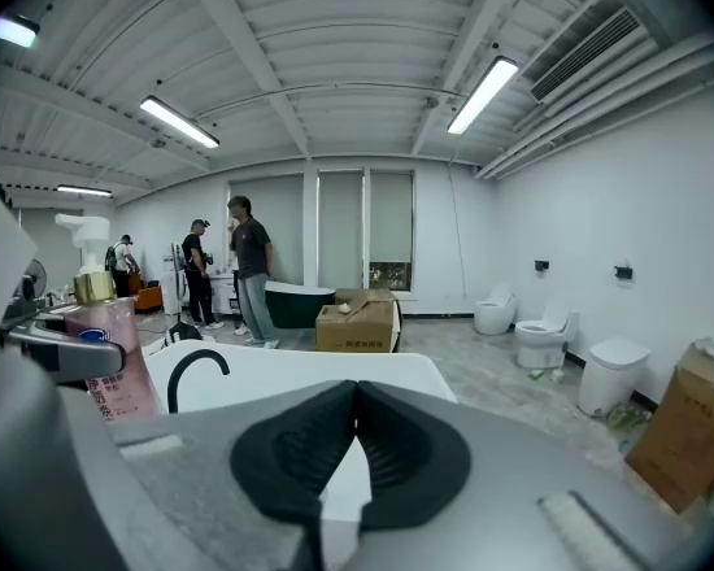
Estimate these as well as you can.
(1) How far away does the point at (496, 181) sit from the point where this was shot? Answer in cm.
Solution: Maybe 294.2 centimetres.
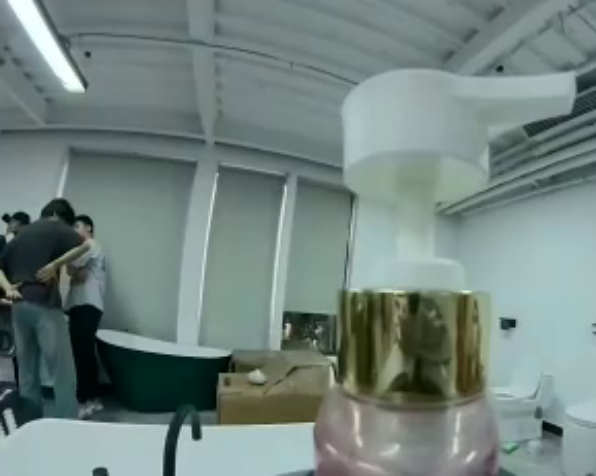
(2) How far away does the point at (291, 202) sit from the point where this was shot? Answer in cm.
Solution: Maybe 393.9 centimetres.
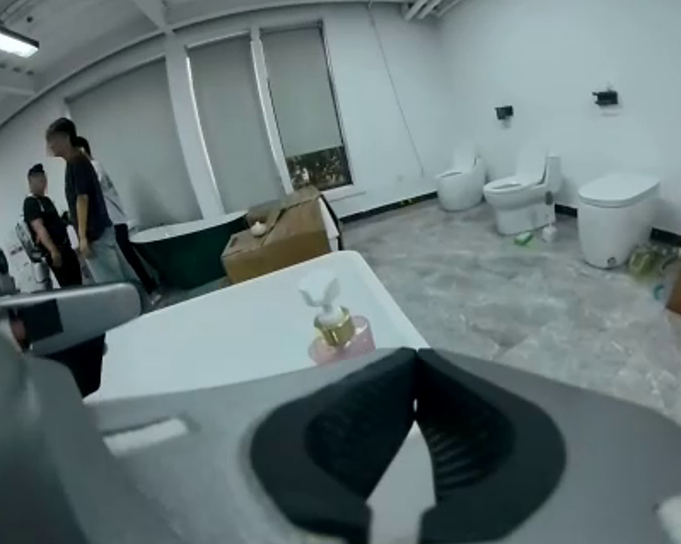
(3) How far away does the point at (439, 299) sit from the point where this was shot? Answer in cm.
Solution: Maybe 150.7 centimetres.
